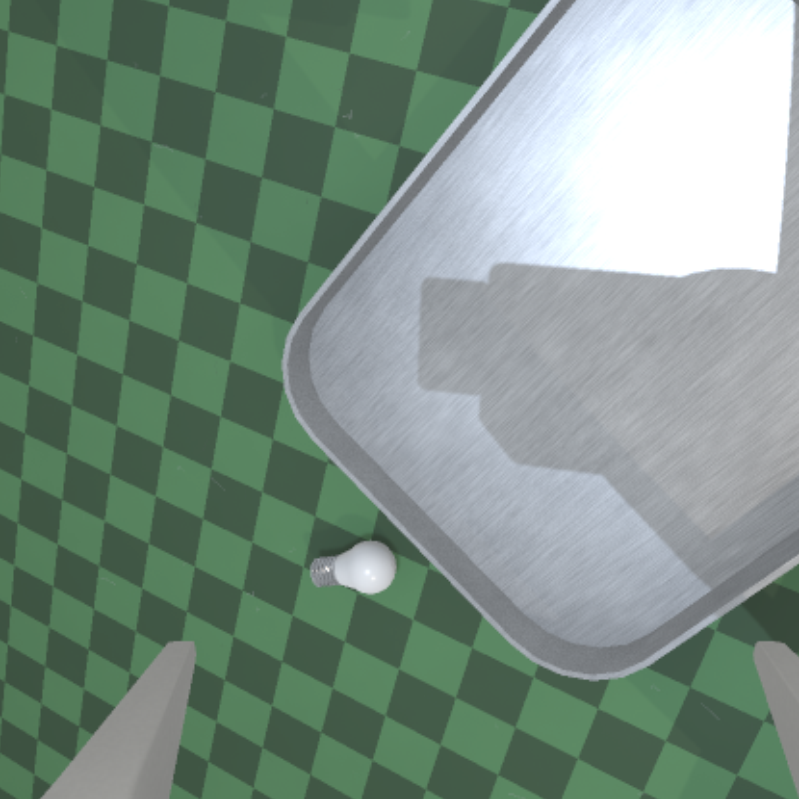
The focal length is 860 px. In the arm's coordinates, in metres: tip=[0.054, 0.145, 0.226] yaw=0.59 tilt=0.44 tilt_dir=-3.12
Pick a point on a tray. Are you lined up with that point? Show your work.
Tray: pixel (659, 307)
Spot straight below the gripper: (642, 332)
Error right in the picture ≈ 0.006 m
Error up in the picture ≈ 0.011 m
Picture right, in the arm's axes = (cos(yaw), sin(yaw)) = (cos(0.59), sin(0.59)) = (0.831, 0.556)
Picture up, in the arm's axes = (-sin(yaw), cos(yaw)) = (-0.556, 0.831)
Move = error right × picture right + error up × picture up = 0.006 × (0.831, 0.556) + 0.011 × (-0.556, 0.831) = (-0.001, 0.012) m
Goal = tip + move = (0.054, 0.145) + (-0.001, 0.012) = (0.053, 0.157) m
Length of the move = √((-0.001)² + 0.012²) = 0.012 m
Lined up (within 0.02 m)? 0.012 < 0.02, so yes
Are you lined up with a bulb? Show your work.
Bulb: pixel (357, 568)
Spot straight below the gripper: (642, 332)
Error right in the picture ≈ -0.115 m
Error up in the picture ≈ -0.117 m
Picture right, in the arm's axes = (cos(yaw), sin(yaw)) = (cos(0.59), sin(0.59)) = (0.831, 0.556)
Picture up, in the arm's axes = (-sin(yaw), cos(yaw)) = (-0.556, 0.831)
Move = error right × picture right + error up × picture up = -0.115 × (0.831, 0.556) + (-0.117) × (-0.556, 0.831) = (-0.031, -0.161) m
Goal = tip + move = (0.054, 0.145) + (-0.031, -0.161) = (0.023, -0.016) m
Length of the move = √((-0.031)² + (-0.161)²) = 0.164 m
Lined up (within 0.02 m)? 0.164 ≥ 0.02, so no
